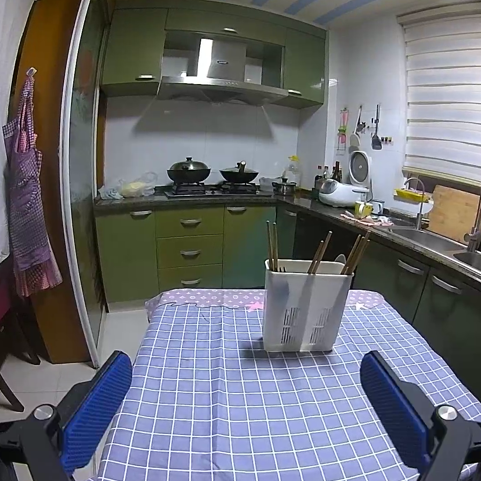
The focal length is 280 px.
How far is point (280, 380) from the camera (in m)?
0.426
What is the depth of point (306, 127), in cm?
224.8
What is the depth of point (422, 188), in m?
1.447
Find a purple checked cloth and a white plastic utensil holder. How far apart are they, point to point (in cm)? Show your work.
Purple checked cloth: at (248, 411), depth ≈ 36.6 cm
White plastic utensil holder: at (308, 308), depth ≈ 45.6 cm
Gap across the image ≈ 17.2 cm
Depth gap = 45.6 - 36.6 = 9.0 cm
Straight-line distance = √(gap across the image² + depth gap²) = √(17.2² + 9.0²) = 19.4 cm
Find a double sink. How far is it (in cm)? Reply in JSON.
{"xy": [474, 257], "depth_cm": 92.0}
